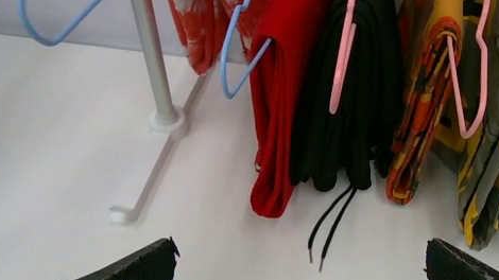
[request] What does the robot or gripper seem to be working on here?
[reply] Handling clothes on a rack
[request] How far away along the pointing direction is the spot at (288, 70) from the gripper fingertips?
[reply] Approx. 23.1 centimeters.
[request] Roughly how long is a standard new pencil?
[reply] A standard new pencil is about 19 centimetres long.
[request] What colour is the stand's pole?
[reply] White or light grey
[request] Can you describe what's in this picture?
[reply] Several folded garments in red, black and patterned fabric hang from pastel hangers beside a pale metal stand on a white surface, with dark gripper tips at the bottom edge.
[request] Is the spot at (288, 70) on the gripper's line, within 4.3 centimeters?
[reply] No
